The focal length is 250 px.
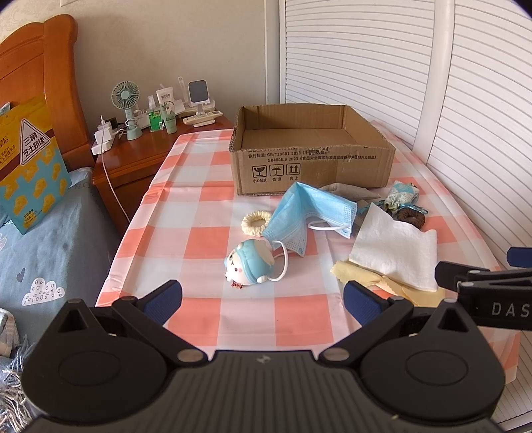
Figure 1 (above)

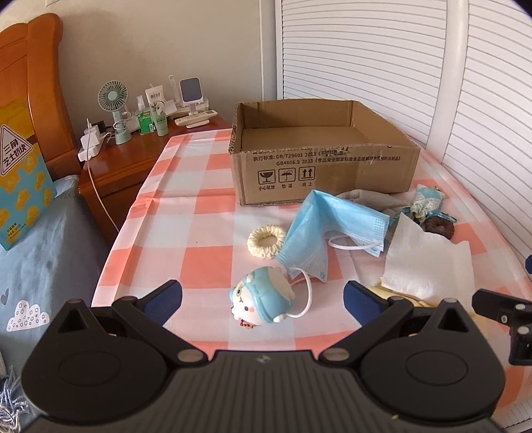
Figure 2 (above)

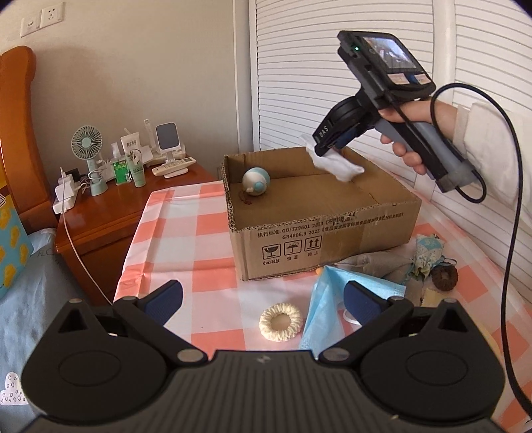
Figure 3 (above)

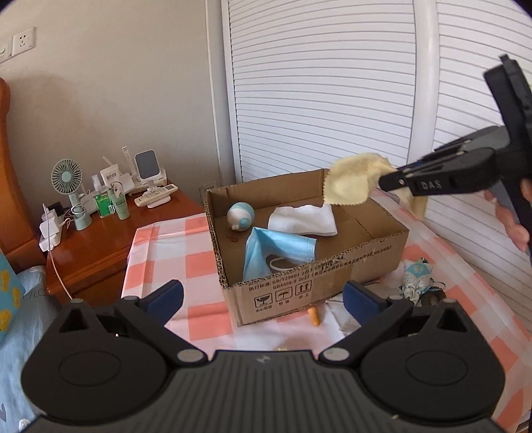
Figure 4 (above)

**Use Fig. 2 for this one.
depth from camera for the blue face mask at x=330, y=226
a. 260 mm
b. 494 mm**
a

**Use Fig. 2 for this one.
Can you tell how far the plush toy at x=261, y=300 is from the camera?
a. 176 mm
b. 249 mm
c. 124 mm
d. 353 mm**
a

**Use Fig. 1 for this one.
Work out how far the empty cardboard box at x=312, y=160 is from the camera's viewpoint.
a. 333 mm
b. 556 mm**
a

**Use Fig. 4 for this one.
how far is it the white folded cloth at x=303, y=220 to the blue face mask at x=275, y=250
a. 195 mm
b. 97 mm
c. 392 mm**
b

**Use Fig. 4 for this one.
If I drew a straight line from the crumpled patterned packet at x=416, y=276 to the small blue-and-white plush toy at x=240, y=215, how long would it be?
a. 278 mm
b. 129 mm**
a

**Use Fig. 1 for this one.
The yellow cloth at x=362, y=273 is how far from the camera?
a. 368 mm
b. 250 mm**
b

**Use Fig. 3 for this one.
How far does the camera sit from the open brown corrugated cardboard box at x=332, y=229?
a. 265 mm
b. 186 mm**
a

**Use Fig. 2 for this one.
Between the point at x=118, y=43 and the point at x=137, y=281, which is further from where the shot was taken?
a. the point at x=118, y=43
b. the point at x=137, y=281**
a

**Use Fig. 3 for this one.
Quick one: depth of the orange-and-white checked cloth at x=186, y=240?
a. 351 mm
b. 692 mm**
a

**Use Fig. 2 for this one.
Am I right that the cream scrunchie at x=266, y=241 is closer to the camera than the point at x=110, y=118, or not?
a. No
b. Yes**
b

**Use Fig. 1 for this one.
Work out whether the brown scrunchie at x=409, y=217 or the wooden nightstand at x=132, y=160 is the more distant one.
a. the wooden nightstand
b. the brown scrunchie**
a

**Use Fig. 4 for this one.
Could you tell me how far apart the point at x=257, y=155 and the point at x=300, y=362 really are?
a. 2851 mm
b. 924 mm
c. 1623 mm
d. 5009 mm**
b

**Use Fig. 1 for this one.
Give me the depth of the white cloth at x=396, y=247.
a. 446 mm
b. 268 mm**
b

